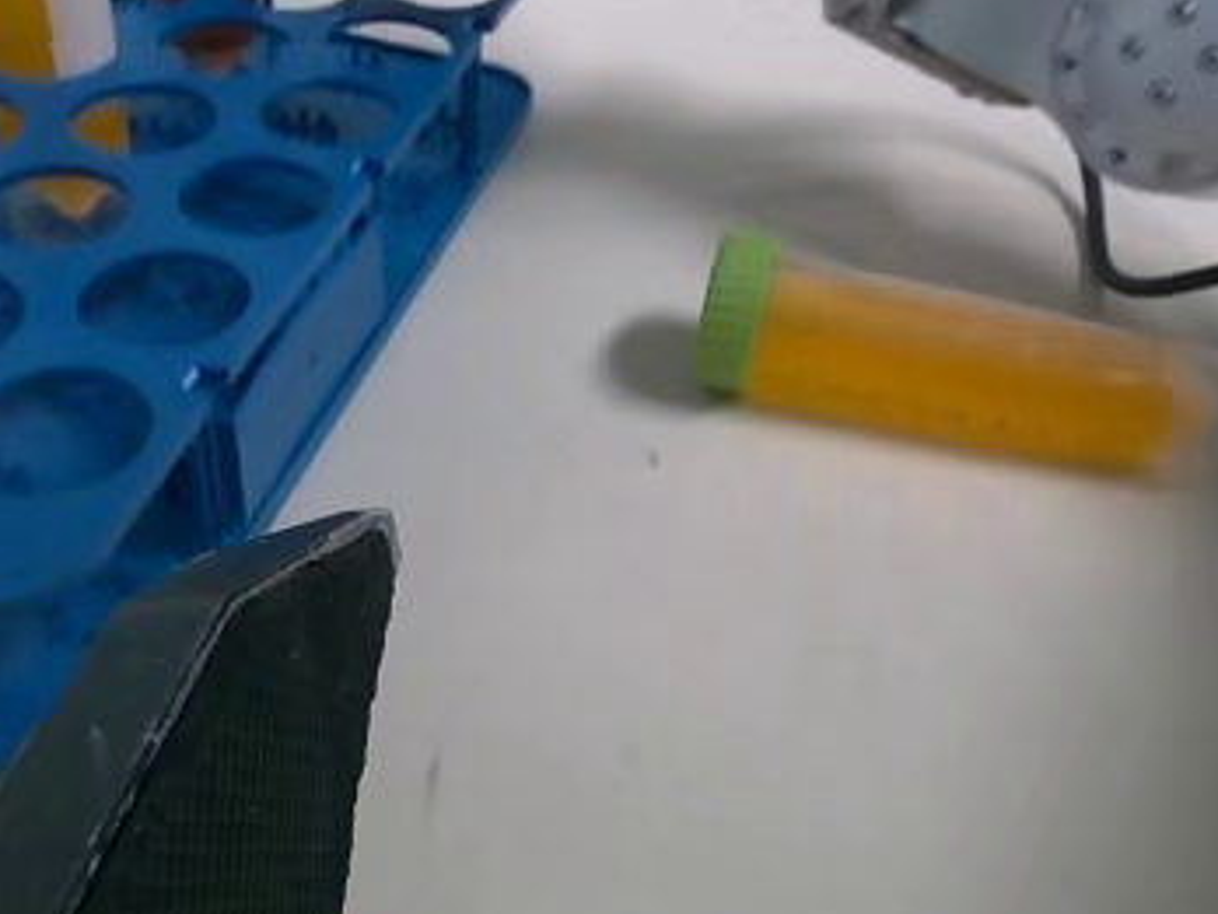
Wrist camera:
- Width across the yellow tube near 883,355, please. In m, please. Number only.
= 0.030
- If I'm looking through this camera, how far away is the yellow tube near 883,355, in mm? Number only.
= 288
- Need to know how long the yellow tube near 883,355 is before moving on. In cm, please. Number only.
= 11.3
